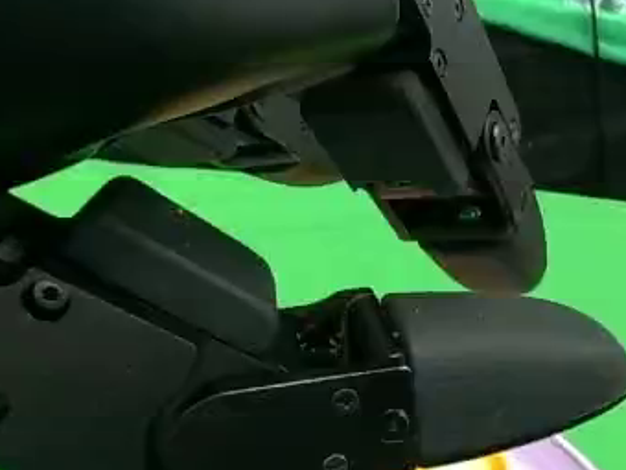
depth from camera for the spot at pixel (251, 246)
(in inches)
Looks like 15.9in.
Depth check: which is nearer the camera, the spot at pixel (601, 83) or the spot at pixel (129, 410)?
The spot at pixel (129, 410), by the look of it.
Report the point-to-point distance between the spot at pixel (214, 369) and the spot at pixel (601, 83). (in inches)
They're about 32.7in apart.
